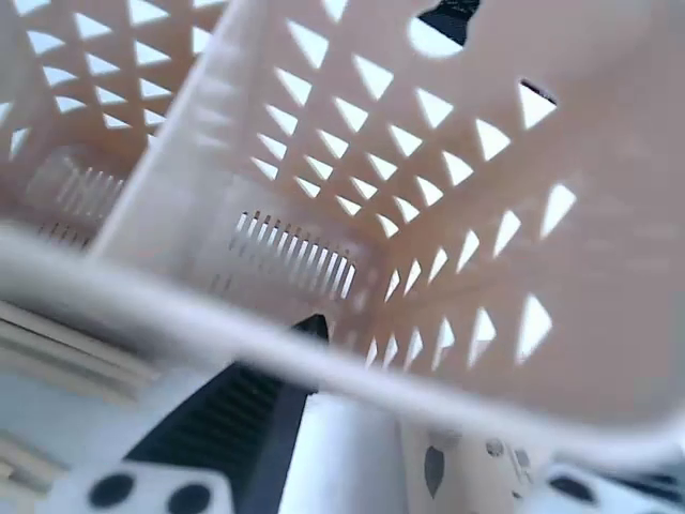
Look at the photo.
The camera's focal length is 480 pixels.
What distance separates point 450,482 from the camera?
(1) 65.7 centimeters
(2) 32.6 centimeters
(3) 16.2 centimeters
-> (3)
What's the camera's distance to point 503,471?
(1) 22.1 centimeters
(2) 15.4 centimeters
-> (2)
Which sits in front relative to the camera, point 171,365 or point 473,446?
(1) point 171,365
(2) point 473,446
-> (2)
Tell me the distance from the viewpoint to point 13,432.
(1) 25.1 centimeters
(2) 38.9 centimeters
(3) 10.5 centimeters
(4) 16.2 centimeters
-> (4)
